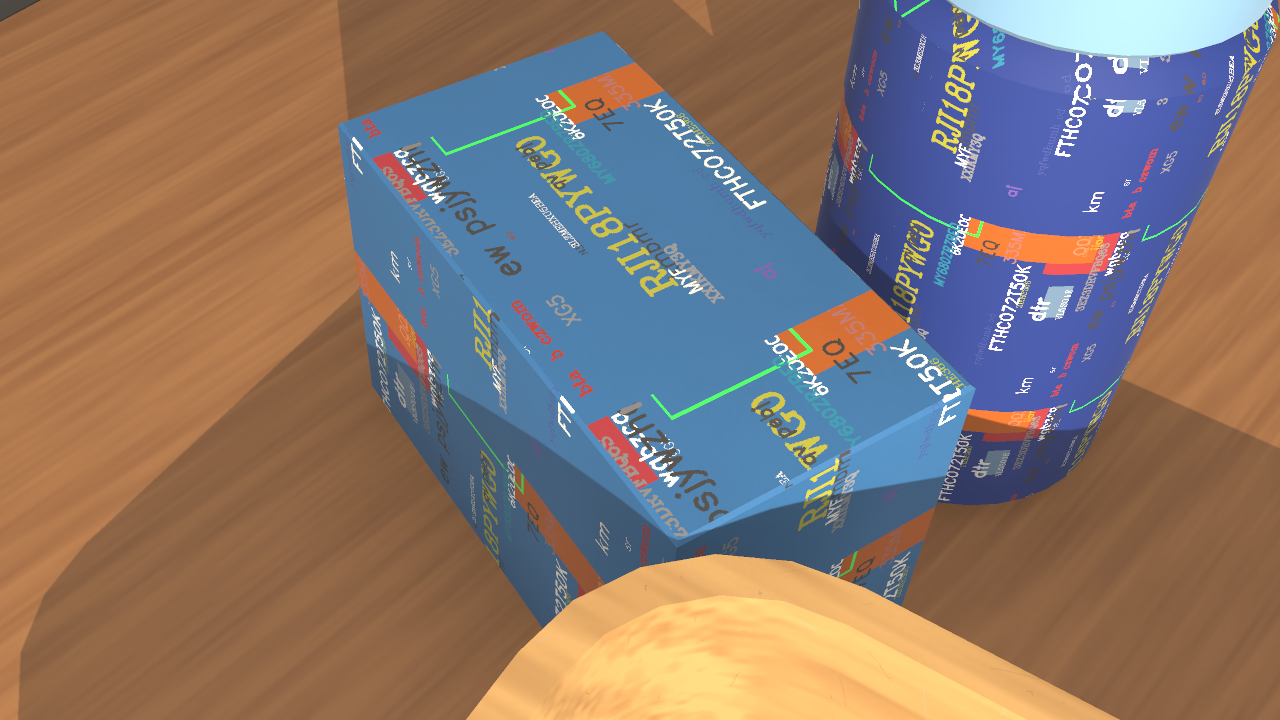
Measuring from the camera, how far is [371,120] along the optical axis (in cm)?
29.7

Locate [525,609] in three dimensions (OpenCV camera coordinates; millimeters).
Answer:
(-25, 54, 319)

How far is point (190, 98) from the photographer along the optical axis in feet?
1.404

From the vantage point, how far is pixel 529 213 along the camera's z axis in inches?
11.06

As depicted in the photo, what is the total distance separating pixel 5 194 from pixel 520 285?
0.659ft

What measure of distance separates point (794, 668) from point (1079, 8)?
11.8 cm

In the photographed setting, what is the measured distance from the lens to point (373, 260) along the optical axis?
1.029 ft

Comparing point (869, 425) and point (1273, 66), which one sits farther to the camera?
point (1273, 66)

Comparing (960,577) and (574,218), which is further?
(960,577)

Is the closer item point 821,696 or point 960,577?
point 821,696

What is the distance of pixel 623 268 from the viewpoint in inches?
10.72

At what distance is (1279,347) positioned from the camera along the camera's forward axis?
383 millimetres

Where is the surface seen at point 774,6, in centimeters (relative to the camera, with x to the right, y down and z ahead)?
(4.4, -11.5, 47.4)

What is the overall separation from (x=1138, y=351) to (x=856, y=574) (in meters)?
0.137

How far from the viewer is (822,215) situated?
0.320 m

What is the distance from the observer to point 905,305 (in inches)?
11.76
